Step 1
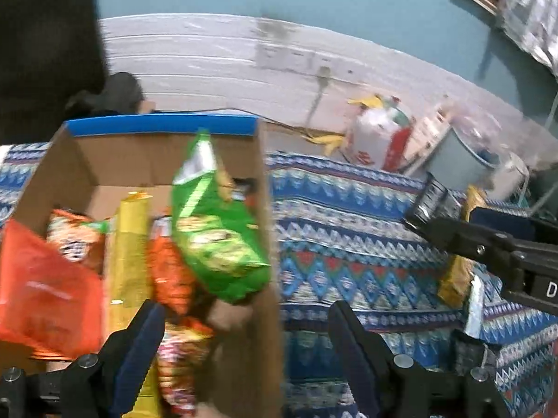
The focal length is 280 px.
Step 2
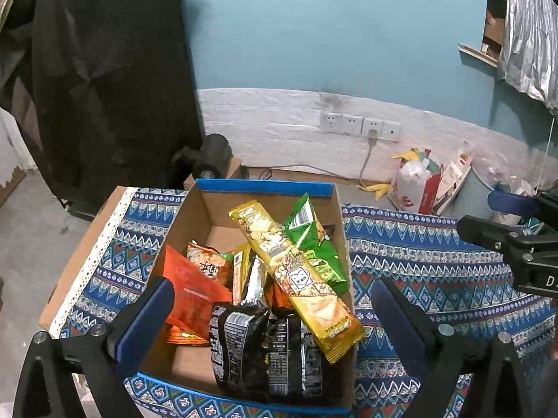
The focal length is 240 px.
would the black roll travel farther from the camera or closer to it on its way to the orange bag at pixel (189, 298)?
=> closer
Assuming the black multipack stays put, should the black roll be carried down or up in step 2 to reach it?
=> down
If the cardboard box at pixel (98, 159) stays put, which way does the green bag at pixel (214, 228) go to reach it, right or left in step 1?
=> left
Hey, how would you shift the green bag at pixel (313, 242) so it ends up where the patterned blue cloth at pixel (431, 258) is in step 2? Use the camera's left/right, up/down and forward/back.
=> right 25.1 cm, down 5.3 cm, forward 9.2 cm
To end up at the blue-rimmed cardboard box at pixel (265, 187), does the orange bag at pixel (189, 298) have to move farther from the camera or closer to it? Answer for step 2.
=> farther
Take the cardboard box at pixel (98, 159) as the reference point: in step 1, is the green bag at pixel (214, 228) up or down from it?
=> down
